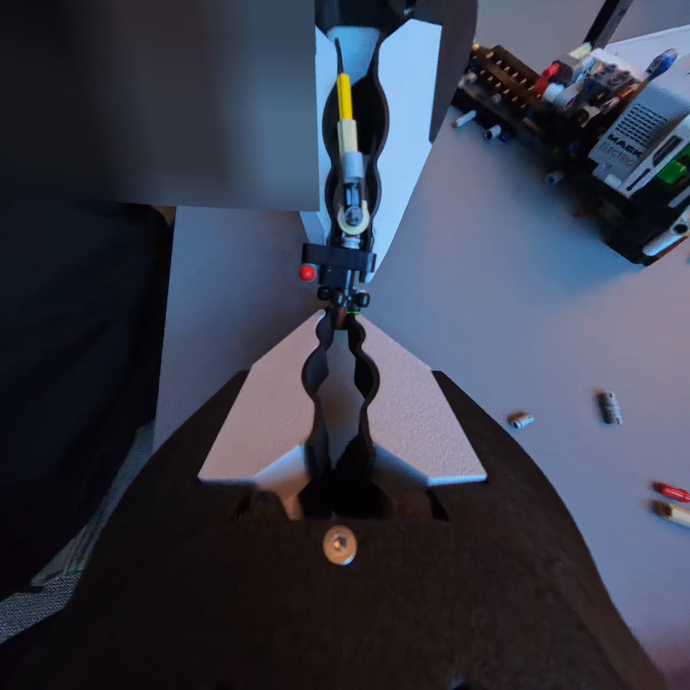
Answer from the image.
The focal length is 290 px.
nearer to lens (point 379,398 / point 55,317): point 379,398
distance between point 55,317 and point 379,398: 9.7 inches
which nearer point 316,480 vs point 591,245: point 316,480
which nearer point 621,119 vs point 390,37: point 390,37
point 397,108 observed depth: 4.7 inches
